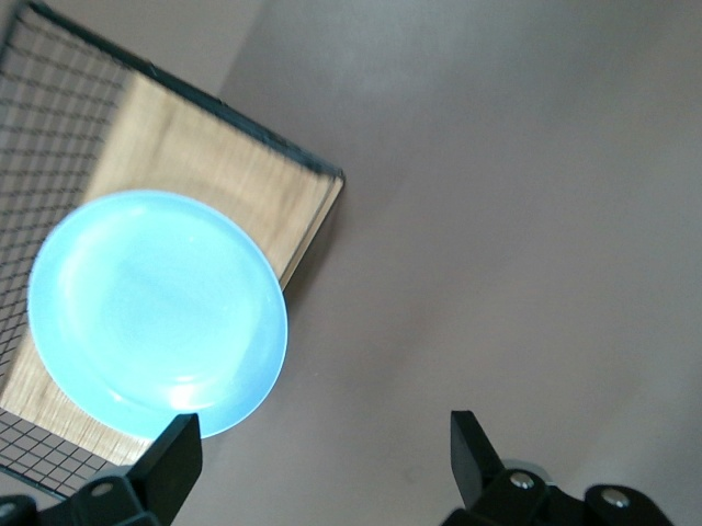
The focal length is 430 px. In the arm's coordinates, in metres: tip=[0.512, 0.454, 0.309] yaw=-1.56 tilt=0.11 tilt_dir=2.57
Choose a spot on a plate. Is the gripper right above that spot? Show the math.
Plate: pixel (160, 312)
Spot straight below the gripper: (358, 260)
Gap right in the picture ≈ -0.140 m
Gap up in the picture ≈ -0.005 m
Picture right, in the arm's axes = (cos(yaw), sin(yaw)) = (cos(-1.56), sin(-1.56)) = (0.011, -1.000)
Picture up, in the arm's axes = (-sin(yaw), cos(yaw)) = (1.000, 0.011)
Move = gap right × picture right + gap up × picture up = -0.140 × (0.011, -1.000) + (-0.005) × (1.000, 0.011) = (-0.007, 0.140) m
Target = tip + move = (0.512, 0.454) + (-0.007, 0.140) = (0.505, 0.594) m
Length of the move = √((-0.007)² + 0.140²) = 0.140 m
Lined up (within 0.02 m)? 0.140 ≥ 0.02, so no
